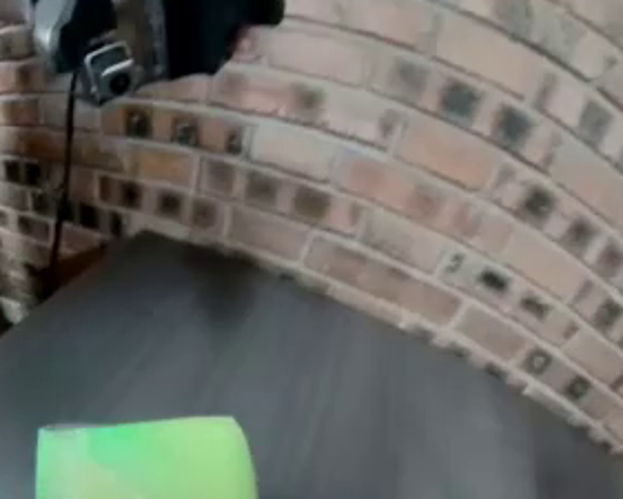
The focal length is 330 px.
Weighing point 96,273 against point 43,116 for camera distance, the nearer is point 96,273.
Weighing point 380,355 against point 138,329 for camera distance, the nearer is point 138,329.
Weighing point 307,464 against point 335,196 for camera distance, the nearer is point 307,464.
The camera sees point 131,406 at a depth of 24.1 cm.
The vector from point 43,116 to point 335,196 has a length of 49.6 cm.
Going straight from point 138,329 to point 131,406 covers 10.6 cm.
